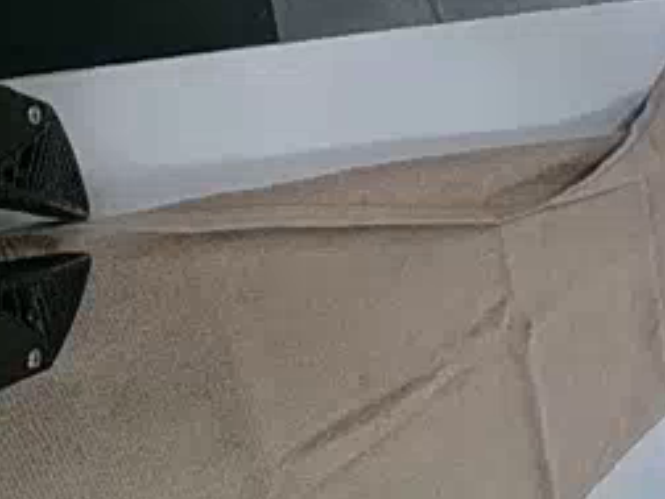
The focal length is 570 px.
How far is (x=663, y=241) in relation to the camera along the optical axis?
50.4cm

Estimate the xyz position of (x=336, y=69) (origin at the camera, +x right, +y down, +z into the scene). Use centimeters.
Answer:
(0.1, -8.9, 28.2)

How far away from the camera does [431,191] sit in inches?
12.34

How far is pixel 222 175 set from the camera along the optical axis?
24.7 centimetres

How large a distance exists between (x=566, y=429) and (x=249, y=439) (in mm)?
265

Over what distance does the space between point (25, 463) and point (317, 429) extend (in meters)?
0.13

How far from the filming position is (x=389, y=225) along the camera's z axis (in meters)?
0.30

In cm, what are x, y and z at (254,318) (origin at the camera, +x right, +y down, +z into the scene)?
(-3.5, 3.0, 25.3)

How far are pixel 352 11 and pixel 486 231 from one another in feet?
3.48

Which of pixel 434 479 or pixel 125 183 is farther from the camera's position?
pixel 434 479

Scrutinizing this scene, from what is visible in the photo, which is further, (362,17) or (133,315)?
(362,17)

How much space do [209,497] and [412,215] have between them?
165 mm

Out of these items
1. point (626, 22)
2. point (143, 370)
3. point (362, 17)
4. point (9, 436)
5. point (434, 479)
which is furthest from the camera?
point (362, 17)

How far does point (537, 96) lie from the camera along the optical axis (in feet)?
1.27

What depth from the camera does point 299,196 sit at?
25.9 centimetres

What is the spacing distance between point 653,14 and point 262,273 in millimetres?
417

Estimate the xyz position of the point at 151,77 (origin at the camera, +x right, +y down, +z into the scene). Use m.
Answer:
(-0.073, -0.069, 0.223)

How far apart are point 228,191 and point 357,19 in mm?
1153

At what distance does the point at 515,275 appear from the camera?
37.3cm

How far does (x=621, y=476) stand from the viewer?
489mm

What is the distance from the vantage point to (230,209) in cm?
23.7

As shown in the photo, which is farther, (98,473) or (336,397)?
(336,397)

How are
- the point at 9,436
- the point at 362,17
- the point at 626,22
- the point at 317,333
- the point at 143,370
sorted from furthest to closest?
the point at 362,17, the point at 626,22, the point at 317,333, the point at 143,370, the point at 9,436
